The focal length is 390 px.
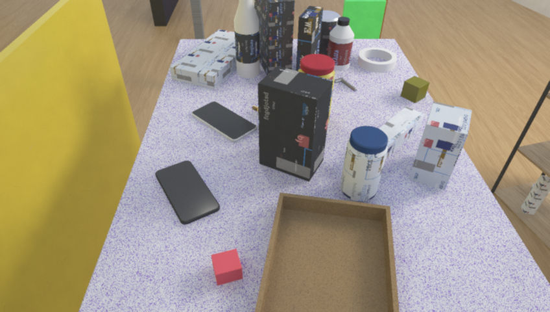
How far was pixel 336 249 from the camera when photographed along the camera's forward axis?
586 millimetres

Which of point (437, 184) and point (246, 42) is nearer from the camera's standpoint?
point (437, 184)

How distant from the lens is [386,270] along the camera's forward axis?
0.554 meters

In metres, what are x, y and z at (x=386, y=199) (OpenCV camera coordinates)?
(0.193, 0.076, 0.671)

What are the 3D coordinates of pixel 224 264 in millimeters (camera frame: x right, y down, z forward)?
(-70, 150, 537)

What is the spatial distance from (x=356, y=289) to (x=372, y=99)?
1.674 feet

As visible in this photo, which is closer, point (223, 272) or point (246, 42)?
point (223, 272)

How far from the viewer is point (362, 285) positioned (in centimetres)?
54.1

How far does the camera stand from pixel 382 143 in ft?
1.950

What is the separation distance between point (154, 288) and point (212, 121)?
38.8cm

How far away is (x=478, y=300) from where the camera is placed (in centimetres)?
52.9

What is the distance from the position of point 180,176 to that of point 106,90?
579mm

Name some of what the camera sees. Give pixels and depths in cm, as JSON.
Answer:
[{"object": "bottle", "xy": [341, 44], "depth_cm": 97.6}, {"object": "box", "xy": [440, 145], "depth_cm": 64.1}]

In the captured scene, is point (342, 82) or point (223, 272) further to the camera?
point (342, 82)

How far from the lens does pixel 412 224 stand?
24.78 inches

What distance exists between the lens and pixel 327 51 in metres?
1.022

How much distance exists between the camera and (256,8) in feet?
3.238

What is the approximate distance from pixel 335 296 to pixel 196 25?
185.8 centimetres
